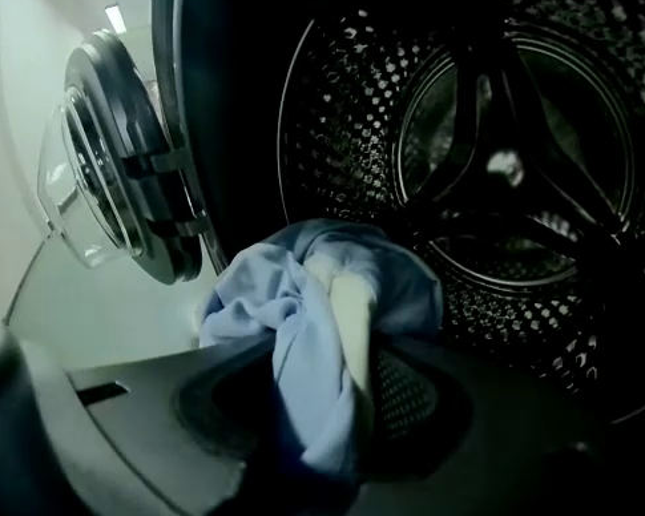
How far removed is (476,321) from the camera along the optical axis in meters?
0.320

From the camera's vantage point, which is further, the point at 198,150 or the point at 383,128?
the point at 383,128

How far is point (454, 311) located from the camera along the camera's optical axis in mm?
355

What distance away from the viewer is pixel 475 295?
36.2 cm

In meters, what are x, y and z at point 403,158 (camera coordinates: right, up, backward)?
(0.201, 0.243, -0.438)

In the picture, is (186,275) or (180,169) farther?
(186,275)

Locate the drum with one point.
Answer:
[528, 152]

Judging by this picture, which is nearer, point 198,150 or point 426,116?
point 198,150

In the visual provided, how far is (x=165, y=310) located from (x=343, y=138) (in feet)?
2.345

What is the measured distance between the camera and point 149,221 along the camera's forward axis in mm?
203

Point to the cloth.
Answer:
[302, 337]

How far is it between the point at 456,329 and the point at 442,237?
8.44 inches

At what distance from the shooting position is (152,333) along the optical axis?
1.648 feet

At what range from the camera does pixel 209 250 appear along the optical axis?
25.9 centimetres

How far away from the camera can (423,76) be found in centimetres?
28.3

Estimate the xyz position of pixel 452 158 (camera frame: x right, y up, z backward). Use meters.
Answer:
(0.271, 0.201, -0.340)

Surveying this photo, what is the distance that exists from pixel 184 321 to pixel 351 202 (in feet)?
1.951

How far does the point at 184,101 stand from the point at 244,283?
0.134 meters

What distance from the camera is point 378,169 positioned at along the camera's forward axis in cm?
43.7
